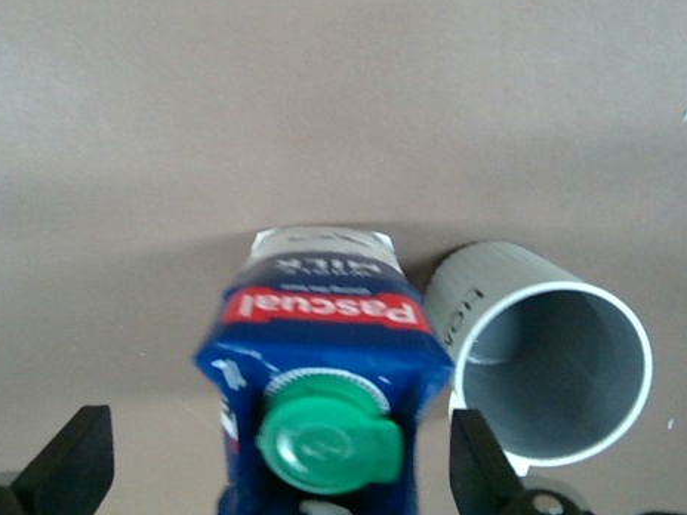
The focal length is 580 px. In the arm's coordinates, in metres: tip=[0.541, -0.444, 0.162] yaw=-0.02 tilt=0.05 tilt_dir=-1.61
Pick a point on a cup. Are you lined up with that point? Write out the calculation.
Cup: at (550, 366)
Where the gripper would land: (281, 442)
Gap right in the picture: about 0.133 m
Gap up in the picture: about -0.034 m (measured parallel to the ground, though from here the point appears above the landing spot)
Picture right, in the arm's axes = (cos(yaw), sin(yaw)) = (cos(-0.02), sin(-0.02)) = (1.000, -0.020)
Picture up, in the arm's axes = (-sin(yaw), cos(yaw)) = (0.020, 1.000)
Move = gap right * picture right + gap up * picture up = 0.133 * (1.000, -0.020) + (-0.034) * (0.020, 1.000) = (0.132, -0.037) m
Target = tip + move = (0.541, -0.444) + (0.132, -0.037) = (0.673, -0.481) m
Distance to move = sqrt(0.132^2 + (-0.037)^2) = 0.137 m
Lined up (within 0.02 m)? 0.137 >= 0.02, so no
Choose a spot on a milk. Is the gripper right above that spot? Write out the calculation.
Milk: at (320, 338)
Where the gripper would land: (281, 442)
Gap right in the picture: about 0.011 m
Gap up in the picture: about 0.034 m
Picture right, in the arm's axes = (cos(yaw), sin(yaw)) = (cos(-0.02), sin(-0.02)) = (1.000, -0.020)
Picture up, in the arm's axes = (-sin(yaw), cos(yaw)) = (0.020, 1.000)
Move = gap right * picture right + gap up * picture up = 0.011 * (1.000, -0.020) + 0.034 * (0.020, 1.000) = (0.012, 0.034) m
Target = tip + move = (0.541, -0.444) + (0.012, 0.034) = (0.553, -0.410) m
Distance to move = sqrt(0.012^2 + 0.034^2) = 0.036 m
Lined up (within 0.02 m)? 0.036 >= 0.02, so no
